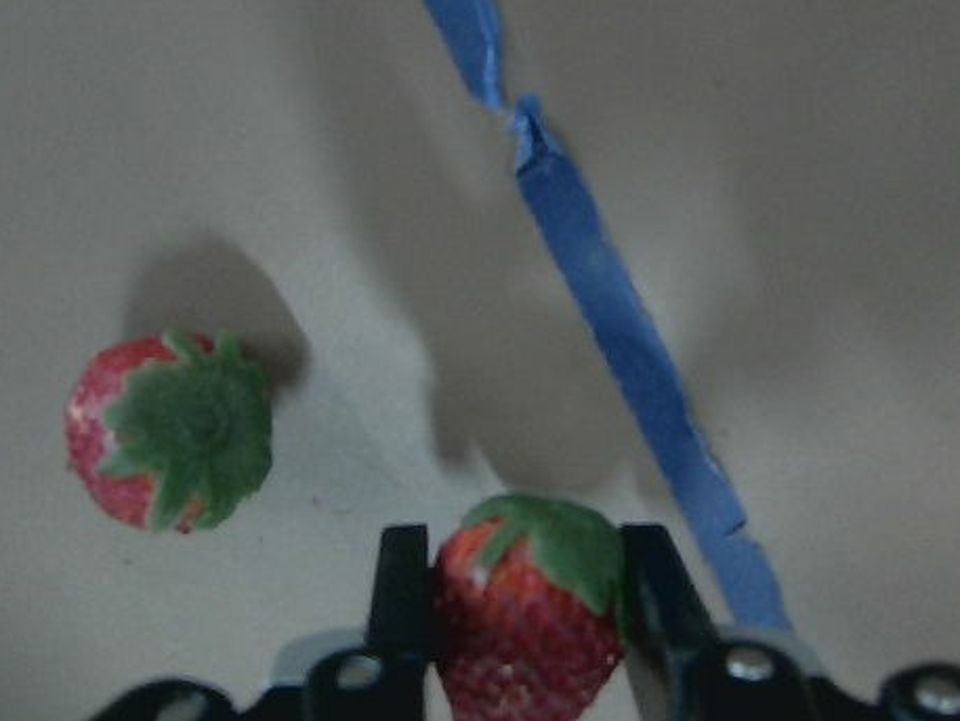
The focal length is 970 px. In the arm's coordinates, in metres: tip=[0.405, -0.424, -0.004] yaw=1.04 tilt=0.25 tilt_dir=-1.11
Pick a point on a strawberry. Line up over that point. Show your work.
Strawberry: at (164, 410)
Where the gripper would land: (524, 586)
Error right in the image: about -0.056 m
Error up in the image: about 0.033 m
Image right, in the arm's axes = (cos(yaw), sin(yaw)) = (cos(1.04), sin(1.04)) = (0.506, 0.862)
Image up, in the arm's axes = (-sin(yaw), cos(yaw)) = (-0.862, 0.506)
Move = error right * image right + error up * image up = -0.056 * (0.506, 0.862) + 0.033 * (-0.862, 0.506) = (-0.057, -0.032) m
New position = tip + move = (0.405, -0.424) + (-0.057, -0.032) = (0.348, -0.456) m
Length of the move = sqrt((-0.057)^2 + (-0.032)^2) = 0.065 m
Lined up before the move (within 0.02 m)? 0.065 >= 0.02, so no
